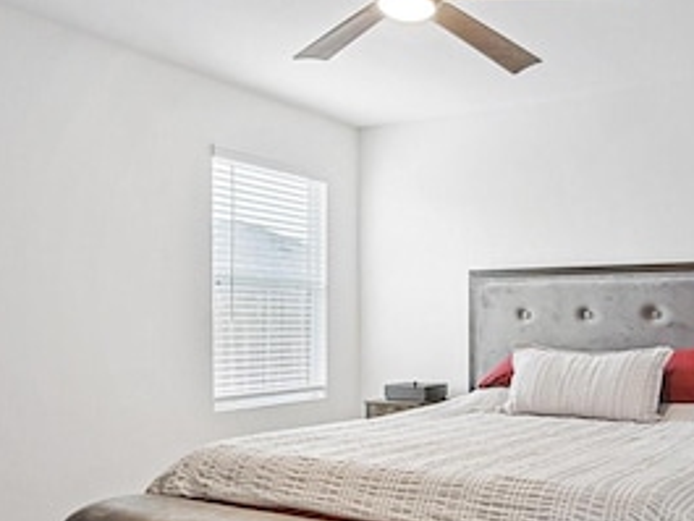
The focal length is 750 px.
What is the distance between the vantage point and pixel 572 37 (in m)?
3.52

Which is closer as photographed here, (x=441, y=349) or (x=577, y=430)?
(x=577, y=430)

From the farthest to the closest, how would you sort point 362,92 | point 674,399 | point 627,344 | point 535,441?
point 362,92 > point 627,344 > point 674,399 > point 535,441

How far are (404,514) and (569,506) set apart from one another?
489 mm

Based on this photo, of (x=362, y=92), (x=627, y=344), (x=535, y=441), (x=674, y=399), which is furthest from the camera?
(x=362, y=92)

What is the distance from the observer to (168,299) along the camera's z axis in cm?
429

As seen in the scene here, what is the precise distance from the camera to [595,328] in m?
4.01

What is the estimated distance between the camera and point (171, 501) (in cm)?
256

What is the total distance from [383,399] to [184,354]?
1.41m

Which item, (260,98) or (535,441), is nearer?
(535,441)

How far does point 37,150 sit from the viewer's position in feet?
12.6

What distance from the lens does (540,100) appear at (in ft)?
14.7

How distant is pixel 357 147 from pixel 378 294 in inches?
40.6

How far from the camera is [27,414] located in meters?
3.71

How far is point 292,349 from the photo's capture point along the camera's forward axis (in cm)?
493

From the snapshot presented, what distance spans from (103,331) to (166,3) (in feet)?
5.09

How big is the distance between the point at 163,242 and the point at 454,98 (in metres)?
1.82

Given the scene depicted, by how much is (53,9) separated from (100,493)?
2.22 m

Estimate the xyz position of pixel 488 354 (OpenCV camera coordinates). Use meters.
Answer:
(0.88, 0.58, 4.51)

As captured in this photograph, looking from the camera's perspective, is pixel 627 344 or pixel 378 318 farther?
pixel 378 318

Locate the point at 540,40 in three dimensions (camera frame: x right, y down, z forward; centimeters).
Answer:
(94, -105, 359)

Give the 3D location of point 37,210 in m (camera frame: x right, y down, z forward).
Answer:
(-1.31, -0.20, 3.82)

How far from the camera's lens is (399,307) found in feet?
16.9
